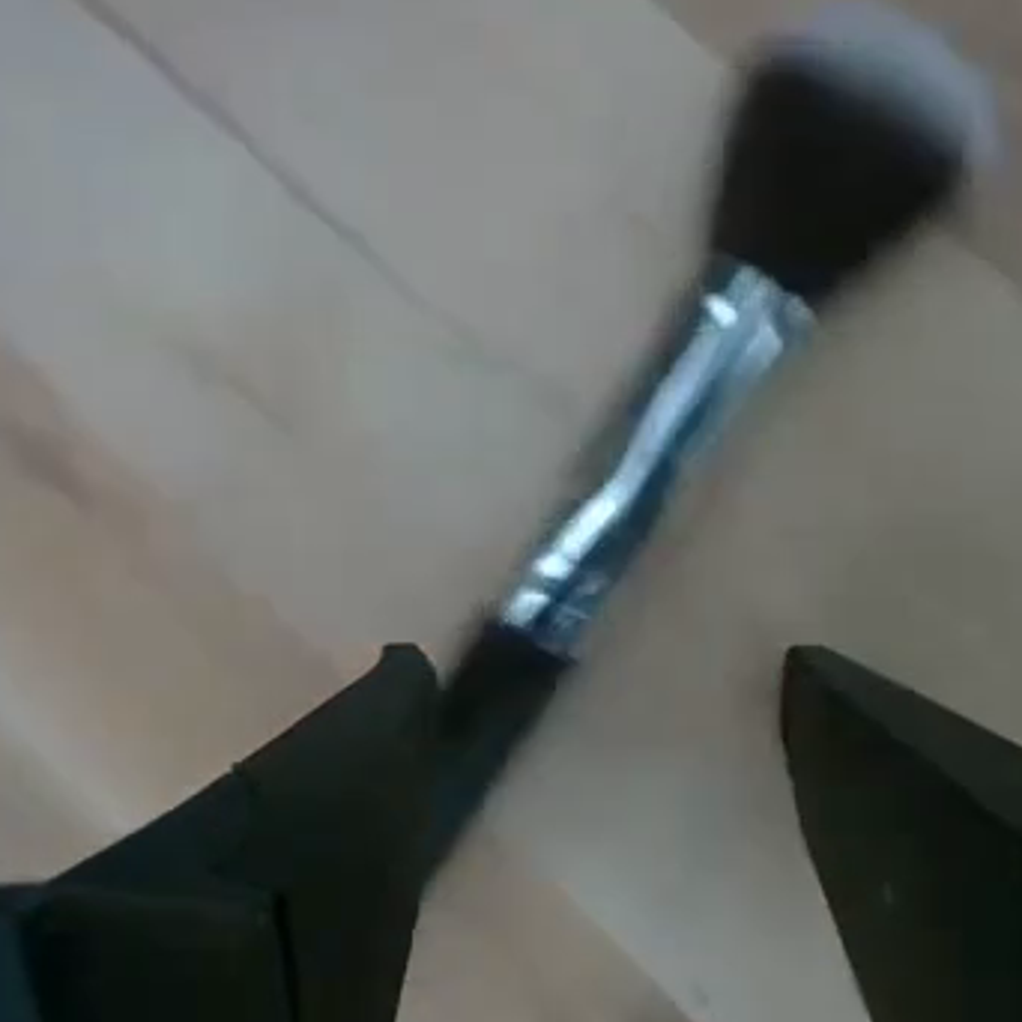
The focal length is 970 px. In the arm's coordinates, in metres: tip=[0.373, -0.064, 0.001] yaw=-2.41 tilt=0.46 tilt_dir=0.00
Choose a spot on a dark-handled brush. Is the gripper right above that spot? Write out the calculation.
Dark-handled brush: pixel (643, 467)
Where the gripper would land: (651, 669)
Error right in the picture ~ 0.000 m
Error up in the picture ~ 0.025 m
Picture right, in the arm's axes = (cos(yaw), sin(yaw)) = (cos(-2.41), sin(-2.41)) = (-0.744, -0.668)
Picture up, in the arm's axes = (-sin(yaw), cos(yaw)) = (0.668, -0.744)
Move = error right * picture right + error up * picture up = 0.000 * (-0.744, -0.668) + 0.025 * (0.668, -0.744) = (0.017, -0.019) m
New position = tip + move = (0.373, -0.064) + (0.017, -0.019) = (0.390, -0.083) m
Distance to move = sqrt(0.017**2 + (-0.019)**2) = 0.025 m
Lined up (within 0.02 m)? 0.025 >= 0.02, so no
